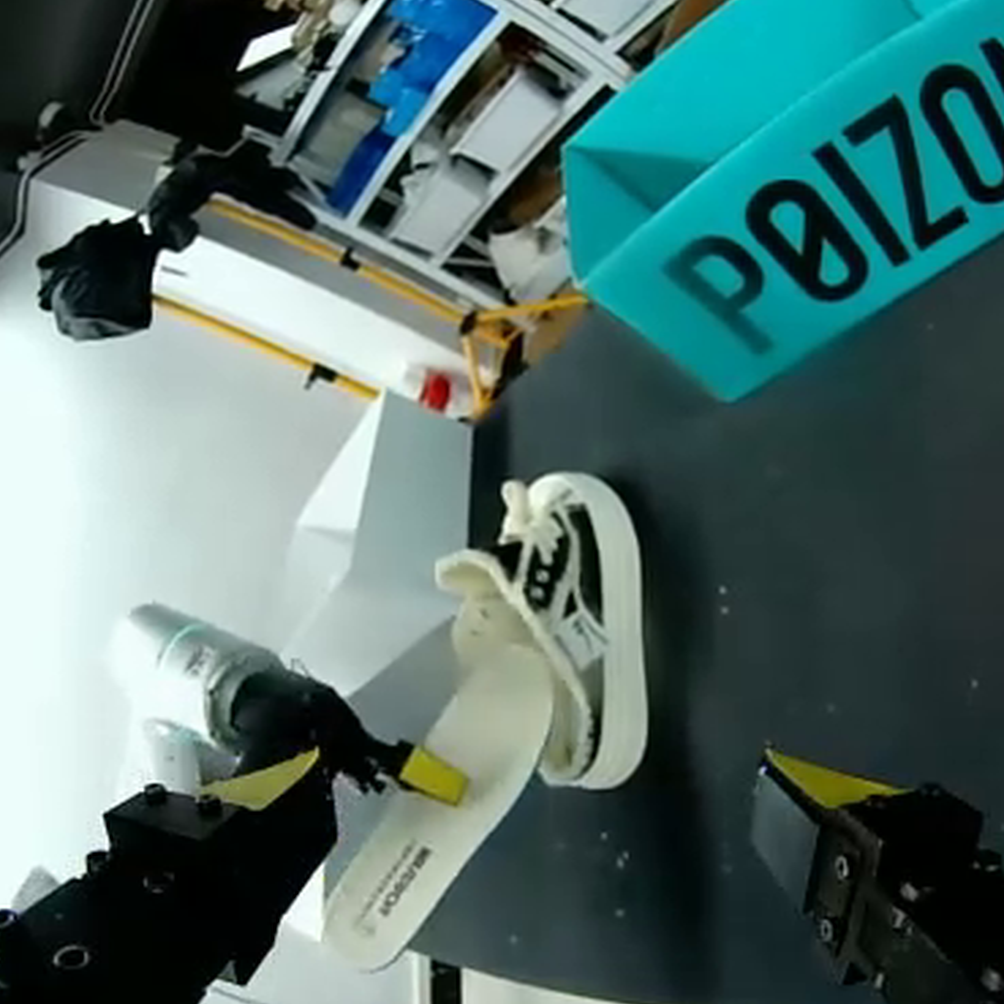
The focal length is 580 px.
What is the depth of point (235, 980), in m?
0.062
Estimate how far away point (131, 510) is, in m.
1.520
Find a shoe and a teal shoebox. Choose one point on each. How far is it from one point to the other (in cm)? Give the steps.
Shoe: pixel (559, 583), depth ~ 39.5 cm
Teal shoebox: pixel (735, 156), depth ~ 23.8 cm
Gap across the image ~ 24.8 cm
Depth gap = 39.5 - 23.8 = 15.7 cm
Distance = sqrt(gap across the image**2 + depth gap**2) = sqrt(24.8**2 + 15.7**2) = 29.4 cm
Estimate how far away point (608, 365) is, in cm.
56.9
